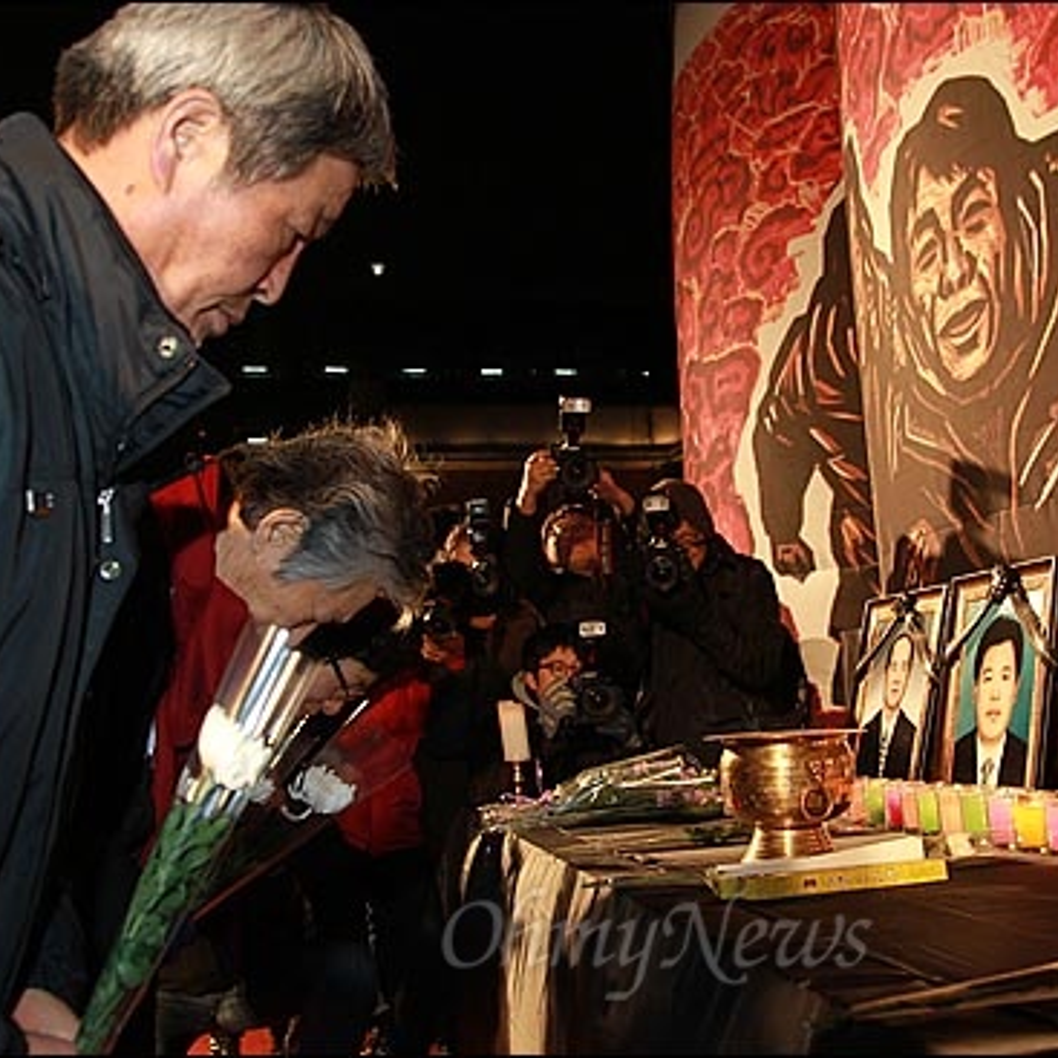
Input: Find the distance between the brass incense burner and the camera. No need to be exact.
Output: Roughly 12ft
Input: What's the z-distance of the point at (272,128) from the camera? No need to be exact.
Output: Roughly 10ft
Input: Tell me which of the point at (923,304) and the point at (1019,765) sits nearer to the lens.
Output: The point at (1019,765)
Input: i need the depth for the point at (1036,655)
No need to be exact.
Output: Roughly 14ft
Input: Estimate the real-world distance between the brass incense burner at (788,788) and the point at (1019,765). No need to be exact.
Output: Roughly 2ft
